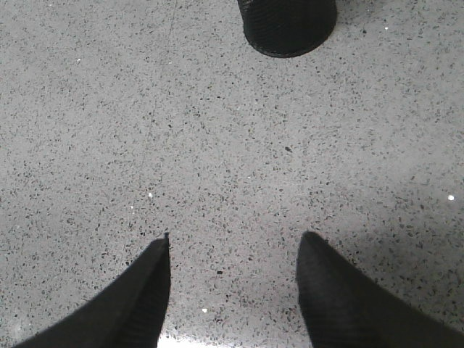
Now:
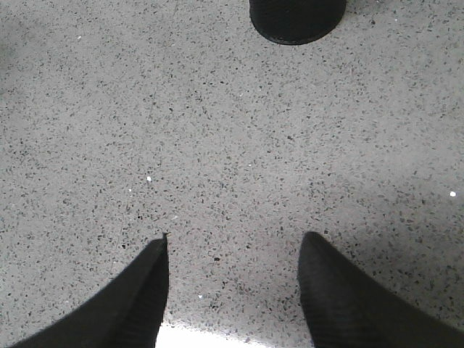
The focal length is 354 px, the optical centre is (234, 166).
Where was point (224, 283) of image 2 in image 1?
[227, 297]
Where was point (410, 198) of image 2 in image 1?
[409, 203]
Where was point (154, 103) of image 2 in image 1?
[153, 120]
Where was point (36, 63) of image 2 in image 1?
[37, 87]
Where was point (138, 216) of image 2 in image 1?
[141, 232]
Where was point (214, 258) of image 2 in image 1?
[217, 271]
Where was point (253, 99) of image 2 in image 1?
[250, 112]
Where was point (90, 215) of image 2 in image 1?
[93, 234]
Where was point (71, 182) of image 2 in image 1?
[74, 201]
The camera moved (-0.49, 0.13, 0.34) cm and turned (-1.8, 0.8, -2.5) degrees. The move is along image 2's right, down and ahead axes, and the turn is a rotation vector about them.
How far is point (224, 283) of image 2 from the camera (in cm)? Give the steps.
In image 1: (227, 297)
Lens distortion: small
Corrected for the turn = (227, 297) rotated by (1.8, -0.8, 2.5) degrees = (217, 284)
Disparity in x = 217 - 224 = -7 px, too small to triangulate
Estimated depth ≈ 24.6 cm
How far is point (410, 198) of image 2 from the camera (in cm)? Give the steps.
In image 1: (409, 203)
Lens distortion: small
Corrected for the turn = (409, 203) rotated by (1.8, -0.8, 2.5) degrees = (401, 199)
Disparity in x = 401 - 410 = -9 px, too small to triangulate
Estimated depth ≈ 24.1 cm
